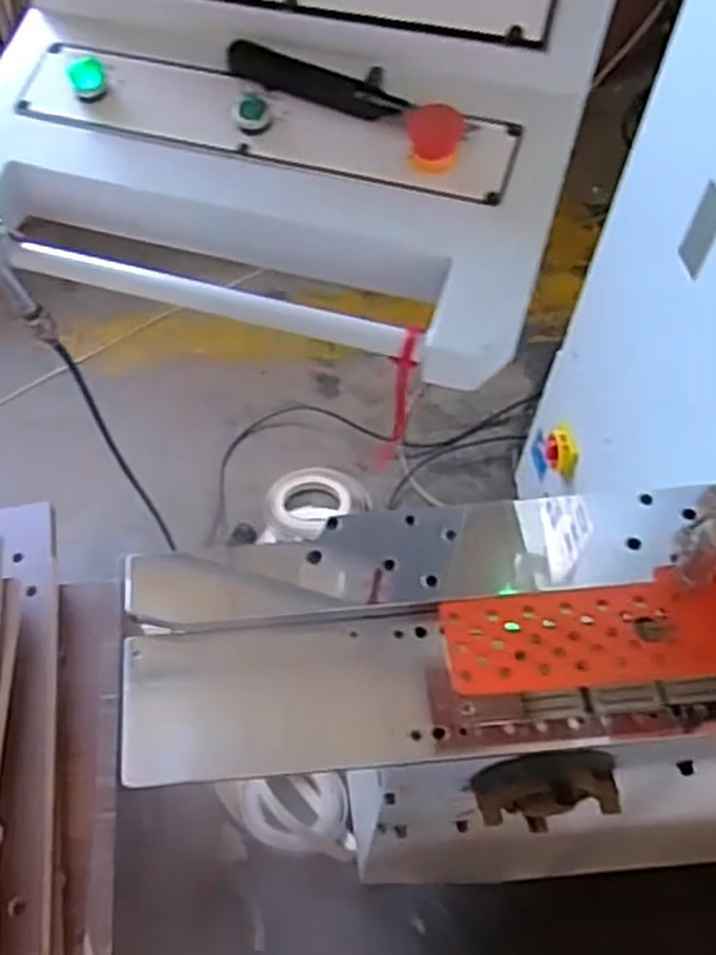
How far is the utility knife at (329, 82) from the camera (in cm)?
66.4
